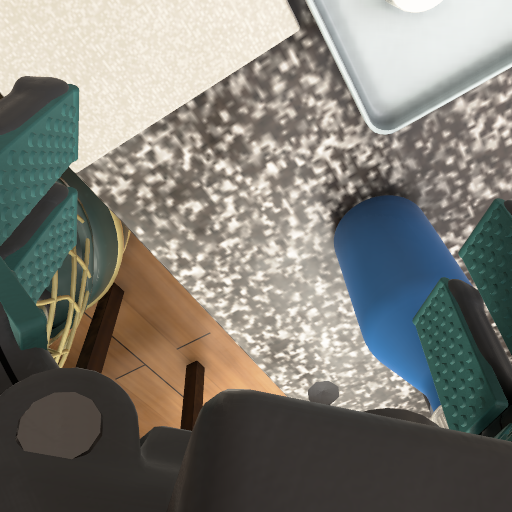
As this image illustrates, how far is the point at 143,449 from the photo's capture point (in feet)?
0.170

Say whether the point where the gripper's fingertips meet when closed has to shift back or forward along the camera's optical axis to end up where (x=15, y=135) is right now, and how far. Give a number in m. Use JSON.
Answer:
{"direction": "back", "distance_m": 0.046}

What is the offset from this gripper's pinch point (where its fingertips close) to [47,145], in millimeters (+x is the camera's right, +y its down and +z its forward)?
(-52, -14, -32)

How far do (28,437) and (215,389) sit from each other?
5.369 feet

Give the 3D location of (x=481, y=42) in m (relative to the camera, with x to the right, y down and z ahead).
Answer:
(0.128, -0.121, 0.262)

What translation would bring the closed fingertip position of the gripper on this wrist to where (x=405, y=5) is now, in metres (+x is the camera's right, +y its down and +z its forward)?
(0.069, -0.114, 0.093)

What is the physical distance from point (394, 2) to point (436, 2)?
0.021 metres

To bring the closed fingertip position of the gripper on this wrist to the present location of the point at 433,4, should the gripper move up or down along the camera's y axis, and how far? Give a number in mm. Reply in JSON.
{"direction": "up", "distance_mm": 115}

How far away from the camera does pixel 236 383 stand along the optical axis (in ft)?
5.254

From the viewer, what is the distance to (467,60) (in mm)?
267

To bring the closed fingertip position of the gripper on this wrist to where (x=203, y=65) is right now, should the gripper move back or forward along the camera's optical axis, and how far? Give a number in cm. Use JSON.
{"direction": "forward", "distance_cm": 11.9}

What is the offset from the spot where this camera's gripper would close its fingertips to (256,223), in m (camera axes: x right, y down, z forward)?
(-0.004, -0.013, 0.194)

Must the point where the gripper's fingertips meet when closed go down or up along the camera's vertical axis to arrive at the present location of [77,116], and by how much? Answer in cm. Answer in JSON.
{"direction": "up", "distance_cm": 2.5}

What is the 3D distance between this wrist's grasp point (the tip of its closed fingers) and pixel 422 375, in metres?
0.139

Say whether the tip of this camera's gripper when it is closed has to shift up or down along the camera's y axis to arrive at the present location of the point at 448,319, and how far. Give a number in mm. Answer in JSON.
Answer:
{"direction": "down", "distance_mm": 29}

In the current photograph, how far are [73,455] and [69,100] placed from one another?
9.0 cm

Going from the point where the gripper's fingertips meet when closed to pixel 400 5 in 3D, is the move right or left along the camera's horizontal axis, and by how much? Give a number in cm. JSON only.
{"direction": "right", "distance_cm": 6.7}

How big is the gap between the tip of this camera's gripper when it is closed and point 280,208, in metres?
0.190

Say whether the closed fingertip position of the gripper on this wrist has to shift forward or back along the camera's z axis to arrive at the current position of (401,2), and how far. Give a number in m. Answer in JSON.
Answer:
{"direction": "forward", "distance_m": 0.093}

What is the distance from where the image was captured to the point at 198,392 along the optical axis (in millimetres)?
1436
